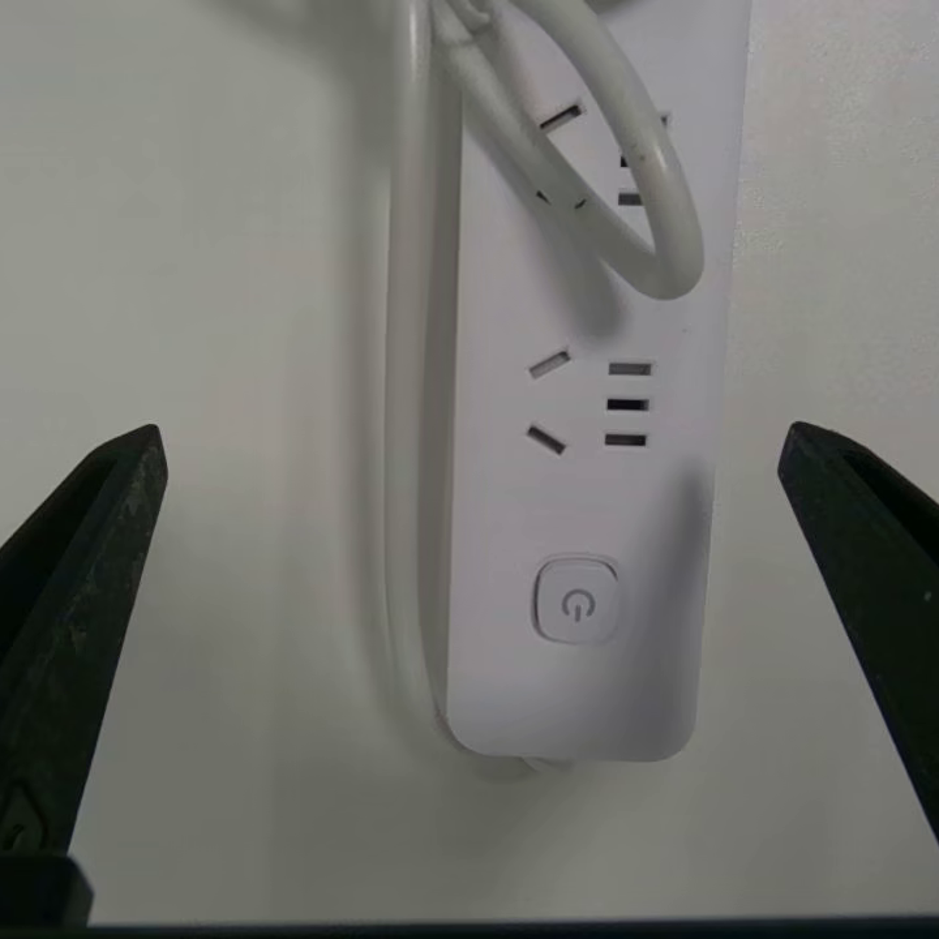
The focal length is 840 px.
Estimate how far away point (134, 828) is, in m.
0.212
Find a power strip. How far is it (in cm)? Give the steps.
Location: (586, 360)
Edge pixels: (455, 365), (720, 385)
Size in pixels = √((720 - 455)² + (385 - 365)²) = 266 px
Physical size ≈ 4.8 cm
Depth = focal length · physical size / size in pixels = 840 · 4.8 / 266 = 15.2 cm
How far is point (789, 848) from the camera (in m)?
0.195
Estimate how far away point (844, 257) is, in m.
0.174
